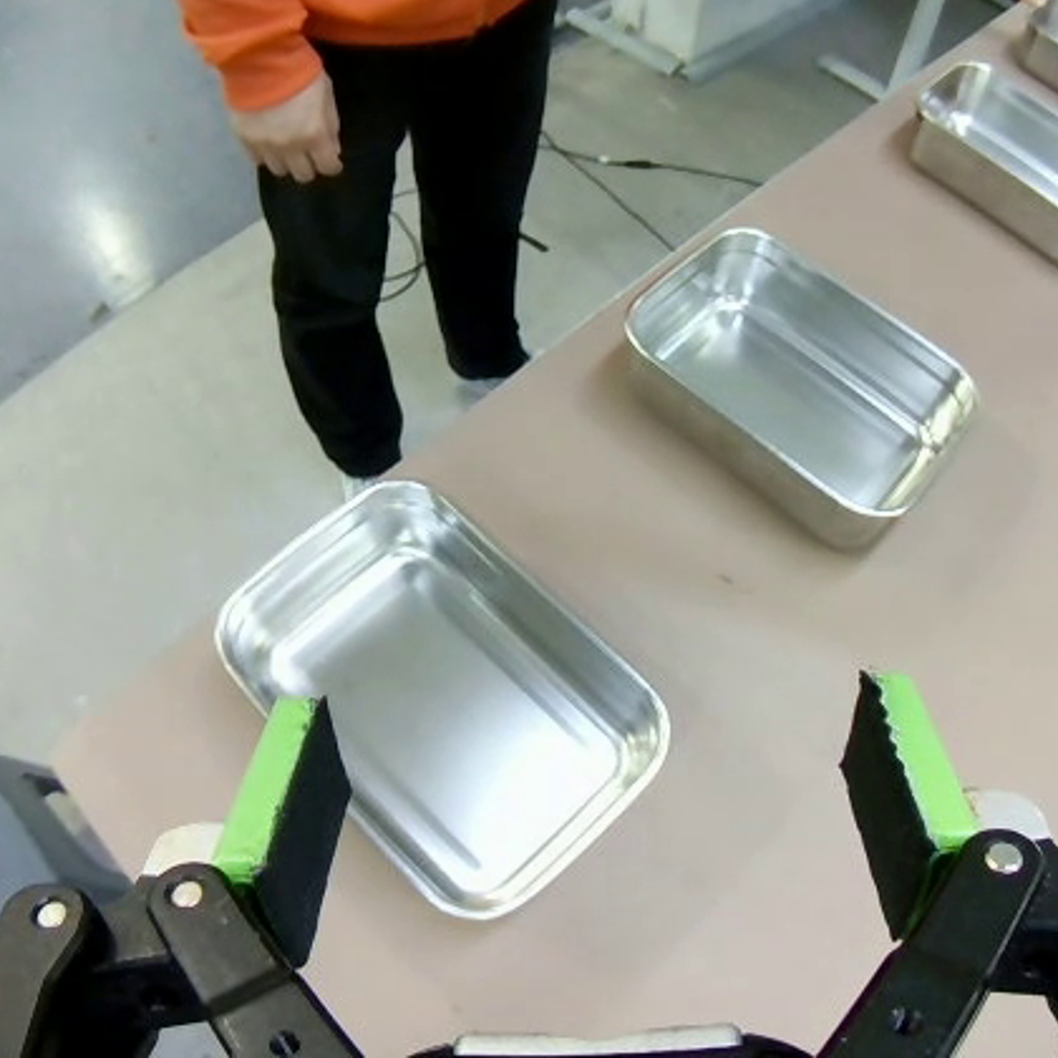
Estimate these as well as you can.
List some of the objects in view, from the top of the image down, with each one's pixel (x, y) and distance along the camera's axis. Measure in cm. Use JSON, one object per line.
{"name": "silver metal tray", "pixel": [830, 406], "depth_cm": 52.9}
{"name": "silver metal tray", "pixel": [489, 736], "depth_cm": 42.1}

